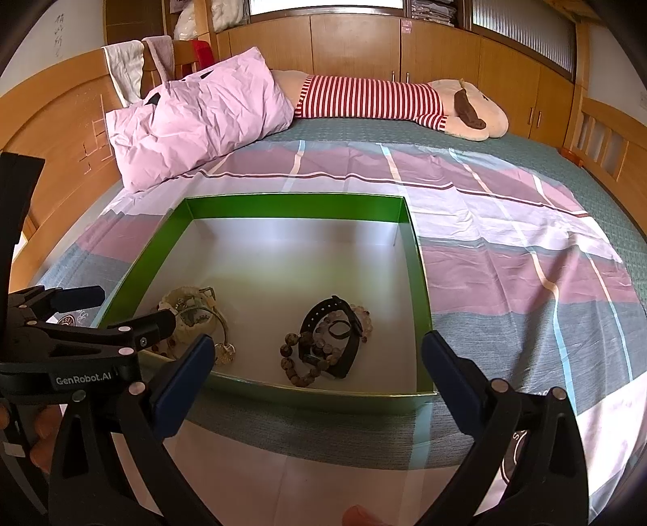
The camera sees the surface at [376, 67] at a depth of 80.2 centimeters.
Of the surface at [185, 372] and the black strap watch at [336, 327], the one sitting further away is the black strap watch at [336, 327].
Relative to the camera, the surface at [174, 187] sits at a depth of 47.4 centimeters.
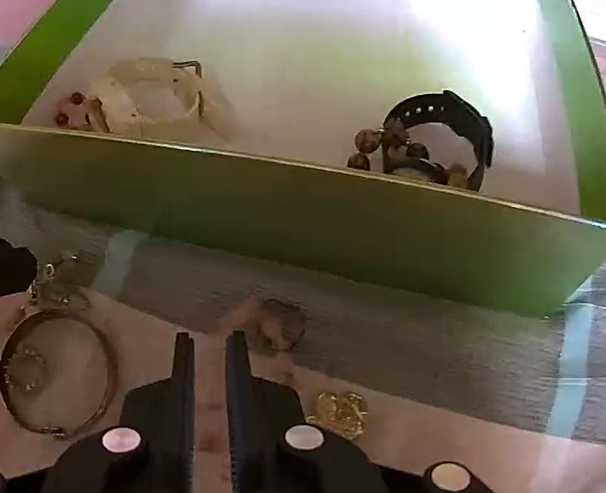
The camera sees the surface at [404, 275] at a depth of 18.5 centimeters.
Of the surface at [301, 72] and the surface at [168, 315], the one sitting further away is the surface at [301, 72].
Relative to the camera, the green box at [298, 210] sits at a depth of 16.4 centimeters.
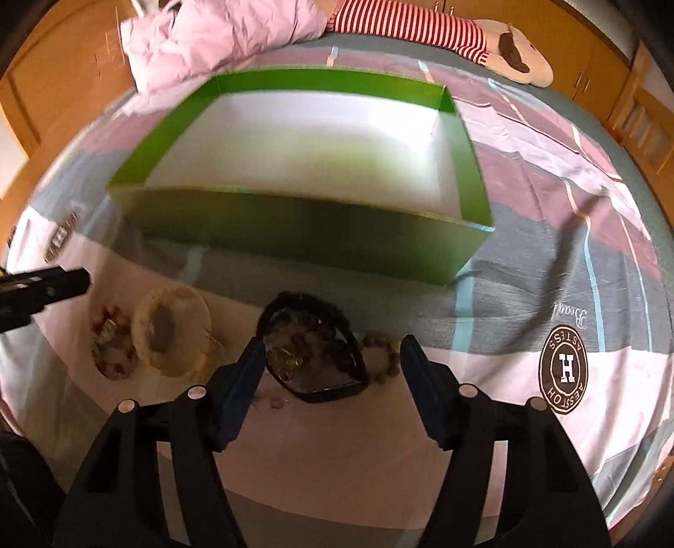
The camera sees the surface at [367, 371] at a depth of 15.6 centimeters.
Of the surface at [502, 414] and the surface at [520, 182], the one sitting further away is the surface at [520, 182].
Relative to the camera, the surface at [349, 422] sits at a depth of 14.2 centimeters.
